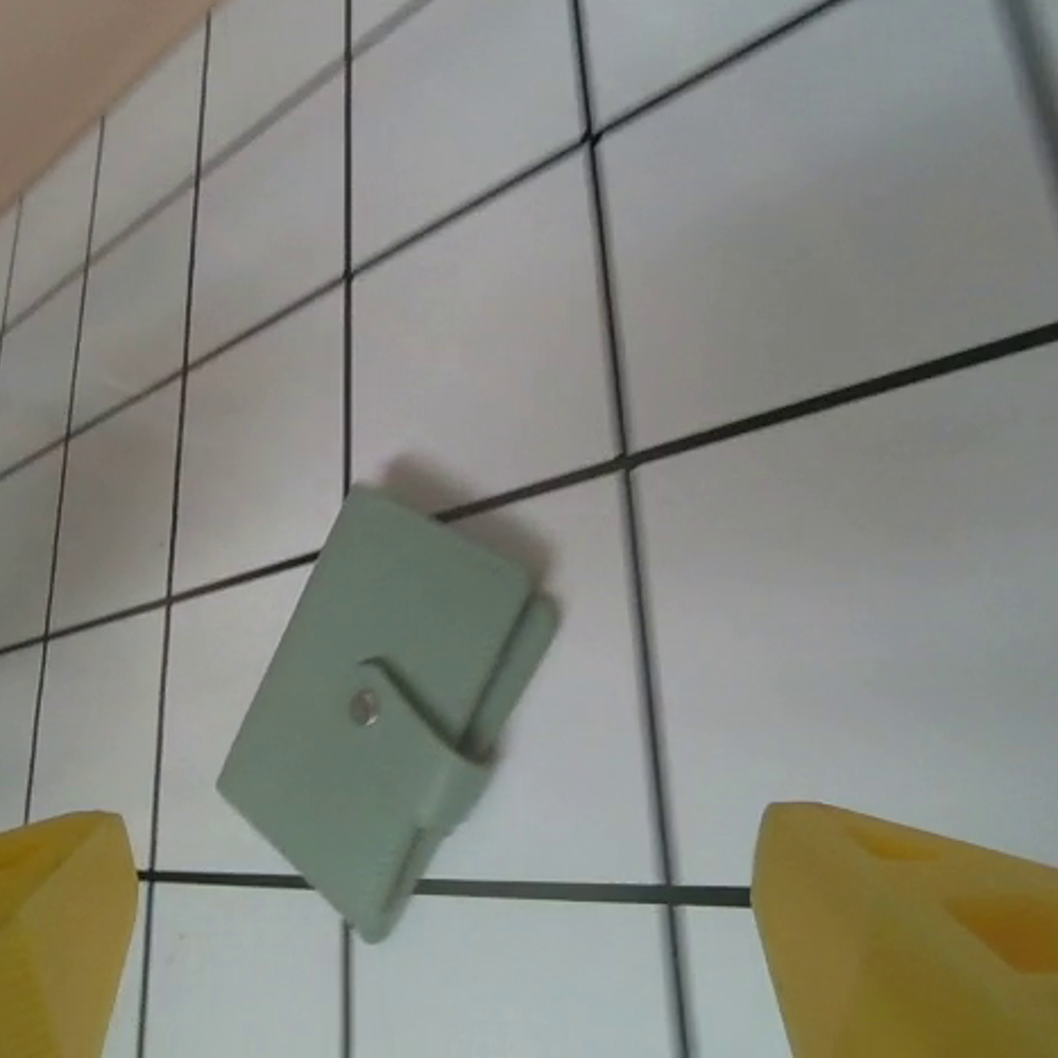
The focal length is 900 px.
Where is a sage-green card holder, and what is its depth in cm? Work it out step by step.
Position in the image: (415, 637)
Edges: (306, 879), (463, 537)
Size in pixels = sqrt((463 - 306)**2 + (879 - 537)**2) = 376 px
Actual size ~ 10.3 cm
Depth = focal length * actual size / size in pixels = 900 * 10.3 / 376 = 24.7 cm
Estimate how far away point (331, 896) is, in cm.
23.8
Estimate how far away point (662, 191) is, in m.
0.233
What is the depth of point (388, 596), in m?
0.252
